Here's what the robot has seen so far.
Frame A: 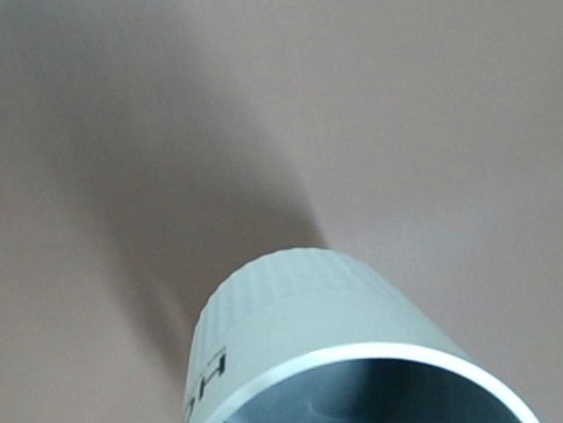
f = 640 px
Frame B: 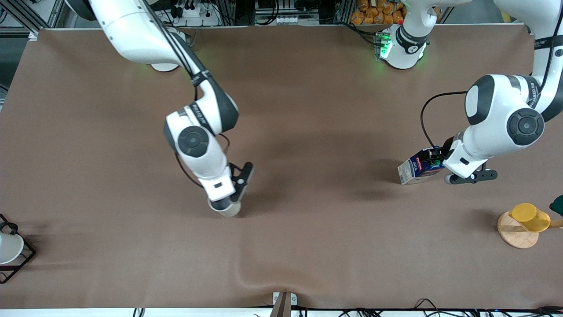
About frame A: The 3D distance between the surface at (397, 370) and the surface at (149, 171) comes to 13 cm.
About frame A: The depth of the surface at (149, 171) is 27 cm.
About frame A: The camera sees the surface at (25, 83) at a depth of 26 cm.
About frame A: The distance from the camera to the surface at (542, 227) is 29 cm.
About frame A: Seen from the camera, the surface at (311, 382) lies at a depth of 22 cm.
